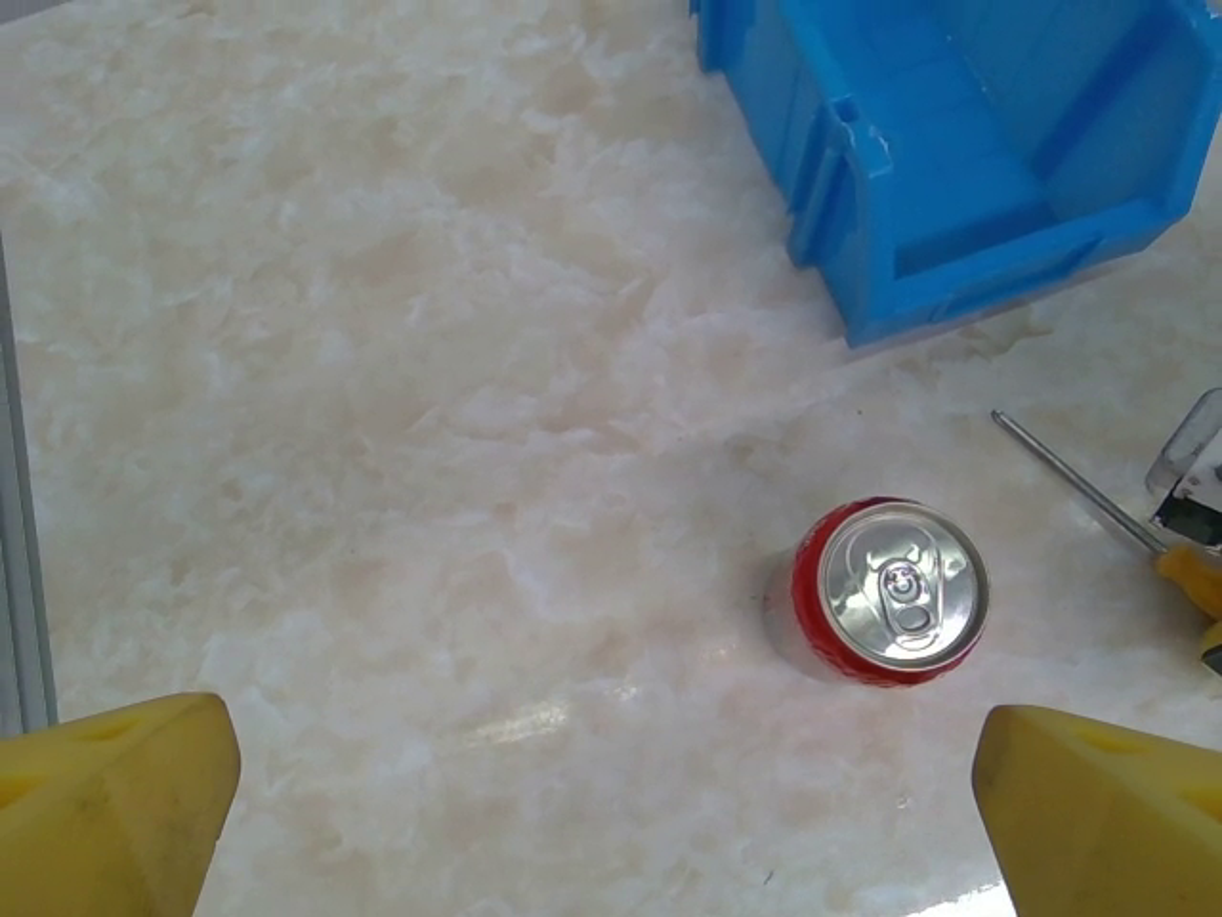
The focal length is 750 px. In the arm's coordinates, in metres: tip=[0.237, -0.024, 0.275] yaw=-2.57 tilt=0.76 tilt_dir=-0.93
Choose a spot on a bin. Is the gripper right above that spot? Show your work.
Bin: pixel (955, 287)
Going straight down, the gripper lands at: (640, 711)
Error right in the picture ≈ 0.142 m
Error up in the picture ≈ 0.180 m
Picture right, in the arm's axes = (cos(yaw), sin(yaw)) = (cos(-2.57), sin(-2.57)) = (-0.841, -0.541)
Picture up, in the arm's axes = (-sin(yaw), cos(yaw)) = (0.541, -0.841)
Move = error right · picture right + error up · picture up = 0.142 · (-0.841, -0.541) + 0.180 · (0.541, -0.841) = (-0.022, -0.228) m
Target = tip + move = (0.237, -0.024) + (-0.022, -0.228) = (0.215, -0.252) m
Length of the move = √((-0.022)² + (-0.228)²) = 0.229 m
Lined up (within 0.02 m)? 0.229 ≥ 0.02, so no
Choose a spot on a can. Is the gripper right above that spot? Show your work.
Can: pixel (888, 589)
Going straight down, the gripper lands at: (640, 711)
Error right in the picture ≈ 0.083 m
Error up in the picture ≈ 0.040 m
Picture right, in the arm's axes = (cos(yaw), sin(yaw)) = (cos(-2.57), sin(-2.57)) = (-0.841, -0.541)
Picture up, in the arm's axes = (-sin(yaw), cos(yaw)) = (0.541, -0.841)
Move = error right · picture right + error up · picture up = 0.083 · (-0.841, -0.541) + 0.040 · (0.541, -0.841) = (-0.048, -0.079) m
Target = tip + move = (0.237, -0.024) + (-0.048, -0.079) = (0.189, -0.103) m
Length of the move = √((-0.048)² + (-0.079)²) = 0.092 m
Lined up (within 0.02 m)? 0.092 ≥ 0.02, so no
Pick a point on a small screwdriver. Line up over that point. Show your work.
Small screwdriver: pixel (1079, 488)
Going straight down, the gripper lands at: (640, 711)
Error right in the picture ≈ 0.211 m
Error up in the picture ≈ 0.102 m
Picture right, in the arm's axes = (cos(yaw), sin(yaw)) = (cos(-2.57), sin(-2.57)) = (-0.841, -0.541)
Picture up, in the arm's axes = (-sin(yaw), cos(yaw)) = (0.541, -0.841)
Move = error right · picture right + error up · picture up = 0.211 · (-0.841, -0.541) + 0.102 · (0.541, -0.841) = (-0.122, -0.200) m
Target = tip + move = (0.237, -0.024) + (-0.122, -0.200) = (0.115, -0.224) m
Length of the move = √((-0.122)² + (-0.200)²) = 0.234 m
Lined up before the move (within 0.02 m)? 0.234 ≥ 0.02, so no
